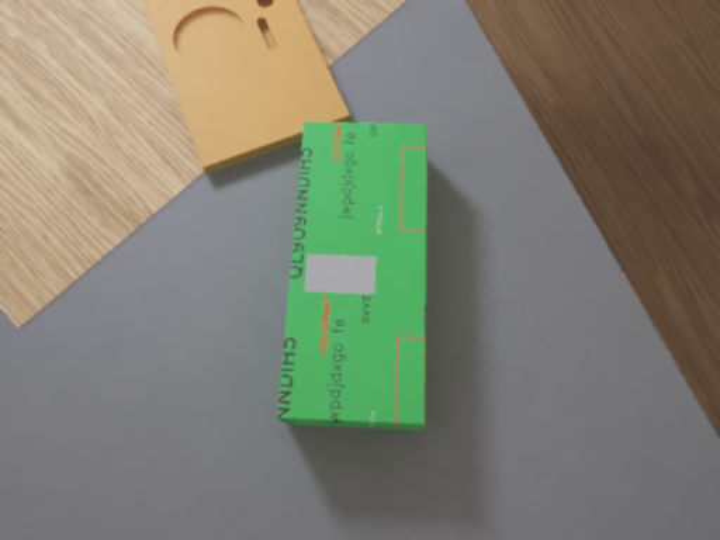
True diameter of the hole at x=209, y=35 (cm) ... 5.2 centimetres
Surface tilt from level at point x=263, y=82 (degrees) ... 0 deg
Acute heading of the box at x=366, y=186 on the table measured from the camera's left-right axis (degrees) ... 87 deg
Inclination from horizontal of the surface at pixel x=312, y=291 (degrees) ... 0 deg
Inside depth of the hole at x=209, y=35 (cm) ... 0.4 centimetres
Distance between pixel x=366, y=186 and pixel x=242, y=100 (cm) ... 11.9 centimetres
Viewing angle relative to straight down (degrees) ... 19 deg
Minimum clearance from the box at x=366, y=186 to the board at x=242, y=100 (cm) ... 0.9 centimetres
